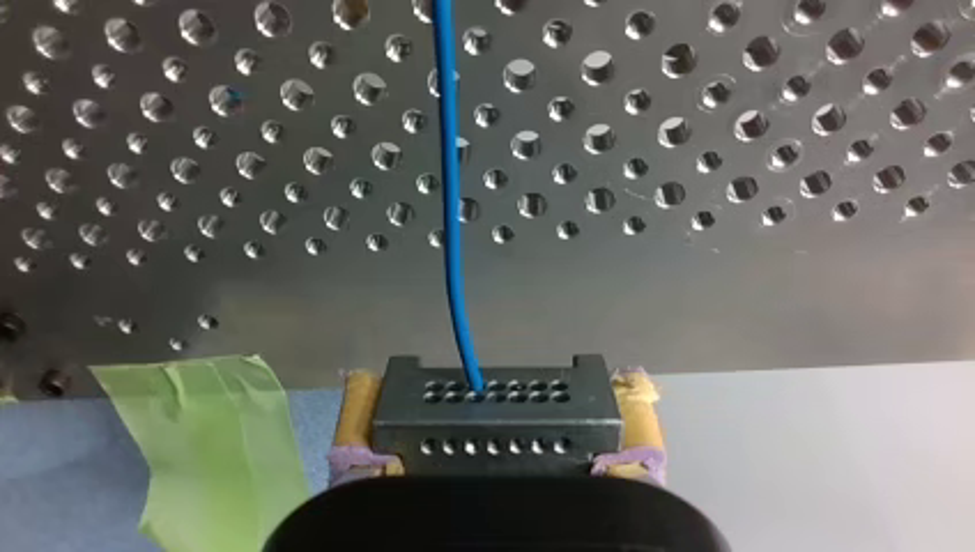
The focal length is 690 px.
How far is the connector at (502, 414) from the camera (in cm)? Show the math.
Real size ≈ 4.0 cm
Edges: (373, 414), (619, 414)
Size in the image = 619 - 373 = 246 px
Depth = focal length * real size / size in the image = 690 * 4.0 / 246 = 11.2 cm
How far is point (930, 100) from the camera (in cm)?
17.8
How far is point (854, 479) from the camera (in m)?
0.304
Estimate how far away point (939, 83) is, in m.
0.175
